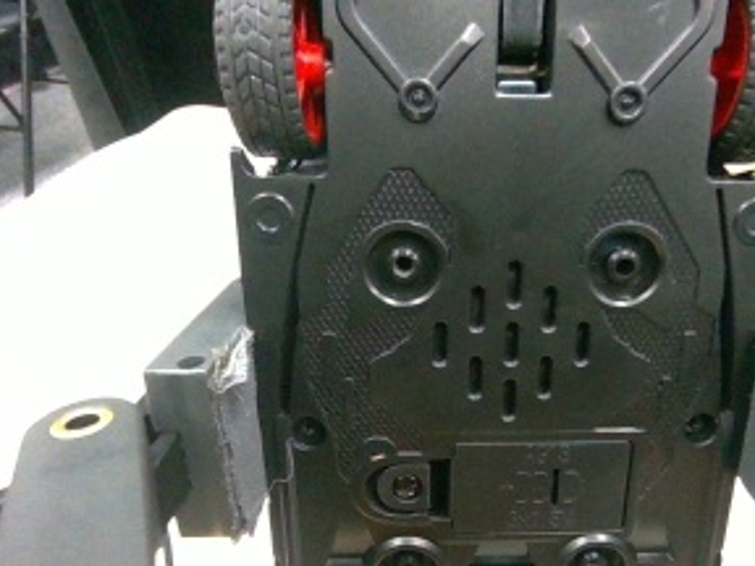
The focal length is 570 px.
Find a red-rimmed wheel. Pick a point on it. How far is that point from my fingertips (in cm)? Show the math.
Where the fingertips would meet: at (504, 324), depth ≈ 11.2 cm
Red-rimmed wheel: at (271, 45), depth ≈ 7.2 cm
Ahead = object depth - fingertip depth = 7.2 - 11.2 = -4.0 cm
Right of the fingertips ≈ -3.3 cm
Down from the fingertips ≈ -3.6 cm
Distance = √(ahead² + right² + down²) = √((-4.0)² + (-3.3)² + (-3.6)²) = 6.3 cm
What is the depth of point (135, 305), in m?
0.364
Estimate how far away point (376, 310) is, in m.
0.080
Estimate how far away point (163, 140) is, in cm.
53.2
